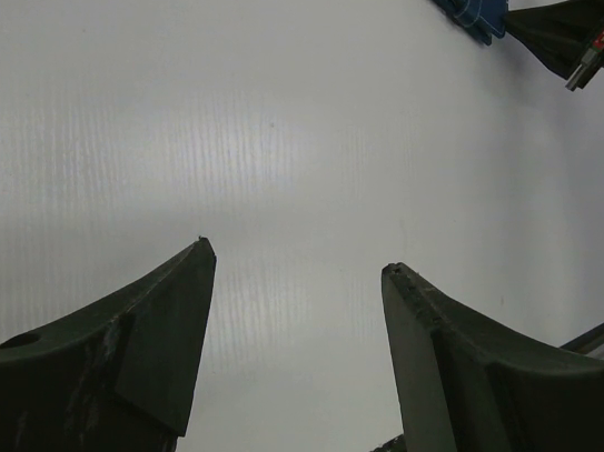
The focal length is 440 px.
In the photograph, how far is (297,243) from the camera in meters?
0.305

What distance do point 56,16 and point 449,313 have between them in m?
0.233

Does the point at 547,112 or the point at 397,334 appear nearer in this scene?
the point at 397,334

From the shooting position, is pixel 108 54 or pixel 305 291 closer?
pixel 108 54

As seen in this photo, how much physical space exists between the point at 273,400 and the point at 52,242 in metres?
0.170

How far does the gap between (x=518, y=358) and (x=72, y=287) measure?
0.714 feet

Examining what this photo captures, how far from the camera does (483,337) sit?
0.081m

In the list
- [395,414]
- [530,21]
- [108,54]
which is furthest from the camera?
[530,21]

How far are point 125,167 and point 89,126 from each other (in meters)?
0.027

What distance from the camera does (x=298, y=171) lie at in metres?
0.305

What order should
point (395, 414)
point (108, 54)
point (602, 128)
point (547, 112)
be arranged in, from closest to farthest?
point (108, 54) < point (395, 414) < point (547, 112) < point (602, 128)

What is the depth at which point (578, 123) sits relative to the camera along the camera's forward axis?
57.7cm

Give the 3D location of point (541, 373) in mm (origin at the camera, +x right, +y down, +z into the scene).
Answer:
(26, 16, 47)

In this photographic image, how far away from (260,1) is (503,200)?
1.074 ft

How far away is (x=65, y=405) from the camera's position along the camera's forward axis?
0.065 metres

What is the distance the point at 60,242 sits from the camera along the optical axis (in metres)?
0.220

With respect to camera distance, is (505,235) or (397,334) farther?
(505,235)

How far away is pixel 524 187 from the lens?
49.1cm

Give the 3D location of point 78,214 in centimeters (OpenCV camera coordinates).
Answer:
(-11.4, -0.6, 22.4)

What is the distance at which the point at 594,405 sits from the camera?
0.043 meters

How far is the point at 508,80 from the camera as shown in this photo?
468 mm

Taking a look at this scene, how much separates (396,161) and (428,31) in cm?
12.9

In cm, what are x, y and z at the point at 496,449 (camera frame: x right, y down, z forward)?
(2.9, 3.3, 6.3)
